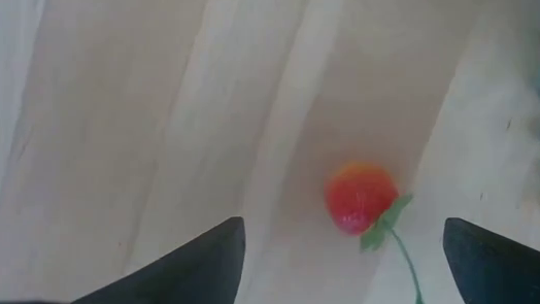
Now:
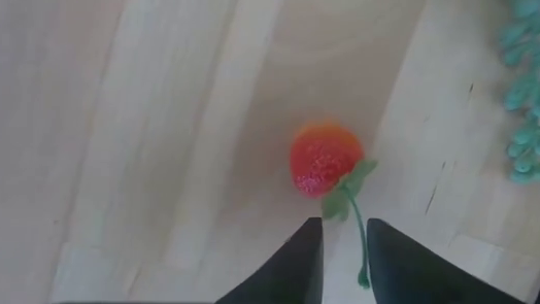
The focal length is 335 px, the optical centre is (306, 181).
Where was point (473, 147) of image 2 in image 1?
[511, 181]
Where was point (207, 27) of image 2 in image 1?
[265, 69]
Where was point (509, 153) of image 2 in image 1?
out of view
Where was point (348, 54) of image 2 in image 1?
[393, 93]
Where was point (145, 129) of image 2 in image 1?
[205, 161]
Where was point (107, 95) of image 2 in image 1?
[173, 131]
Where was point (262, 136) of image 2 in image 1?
[310, 169]
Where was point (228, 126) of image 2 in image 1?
[279, 159]
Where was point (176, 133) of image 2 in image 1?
[232, 165]
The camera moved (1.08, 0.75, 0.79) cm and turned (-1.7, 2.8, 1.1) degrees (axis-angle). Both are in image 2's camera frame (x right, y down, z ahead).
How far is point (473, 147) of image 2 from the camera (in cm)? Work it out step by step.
Same point in image 1: (511, 181)
Lens distortion: small
Corrected for the turn = (511, 181) rotated by (1.7, -2.8, -1.1) degrees = (489, 168)
Parallax in y = 168 - 147 = 21 px
Pixels from centre = 168 - 181 = -13 px
Depth = (focal length * move down - pixels from centre * move ahead) / parallax = (335 * 0.75 - (-13) * 0.79) / 21 = (251.25 - (-10.27)) / 21 = 261.52 / 21 = 12.5 cm
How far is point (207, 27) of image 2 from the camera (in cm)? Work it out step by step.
Same point in image 1: (265, 69)
Lens distortion: small
Corrected for the turn = (265, 69) rotated by (1.7, -2.8, -1.1) degrees = (245, 58)
Parallax in x = 245 - 207 = 38 px
Pixels from centre = 245 - 306 = -61 px
Depth = (focal length * move right - pixels from centre * move ahead) / parallax = (335 * 1.08 - (-61) * 0.79) / 38 = (361.8 - (-48.19)) / 38 = 409.99 / 38 = 10.8 cm
